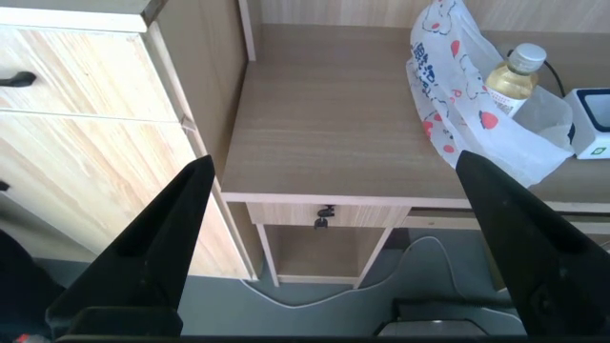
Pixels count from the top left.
<question>please estimate depth for the spot at 111,272
Use millimetres.</question>
<answer>75</answer>
<question>Need to know the nearer one: the spot at 314,142 or the spot at 483,118.</question>
<answer>spot at 483,118</answer>
<question>What is the distance between the camera and the bag at 457,95 in millimetres?</question>
<answer>440</answer>
<question>The spot at 426,295: more than 500 mm from the lens or not? Yes or no?</question>
<answer>yes</answer>
<question>How far does the spot at 449,153 lie from the point of view of this shot in millimetres?</question>
<answer>441</answer>
<question>How far off is the spot at 426,295 from the spot at 321,30 in millimetres?</question>
<answer>820</answer>
<question>how far away is the spot at 470,104 from the camera in this shot
Use millimetres.</question>
<answer>423</answer>
<question>What depth does the camera see the spot at 321,30 at in millimetres?</question>
<answer>667</answer>
